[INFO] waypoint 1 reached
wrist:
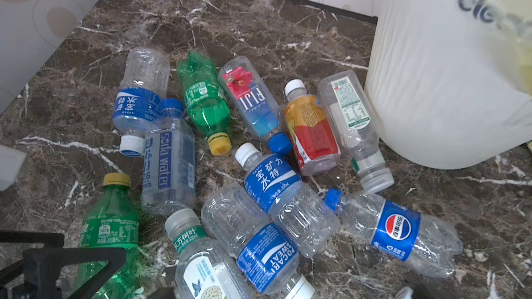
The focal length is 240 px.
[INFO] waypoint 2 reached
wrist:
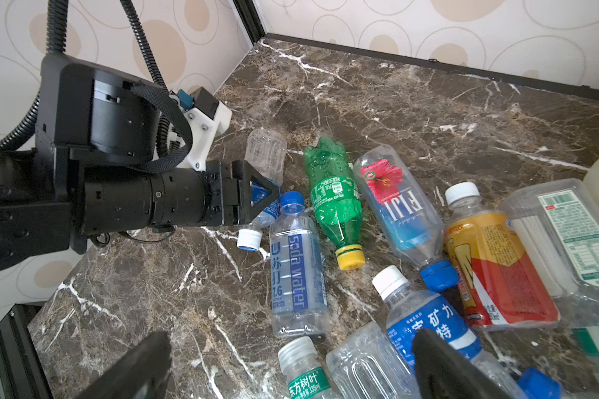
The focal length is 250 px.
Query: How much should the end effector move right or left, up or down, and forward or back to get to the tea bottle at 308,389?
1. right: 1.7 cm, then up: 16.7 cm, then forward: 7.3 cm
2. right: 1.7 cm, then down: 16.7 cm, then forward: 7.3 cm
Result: 2.
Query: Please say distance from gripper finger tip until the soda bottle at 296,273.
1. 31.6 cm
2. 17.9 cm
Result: 2.
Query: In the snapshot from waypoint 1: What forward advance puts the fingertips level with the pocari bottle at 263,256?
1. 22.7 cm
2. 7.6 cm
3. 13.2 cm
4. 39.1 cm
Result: 3.
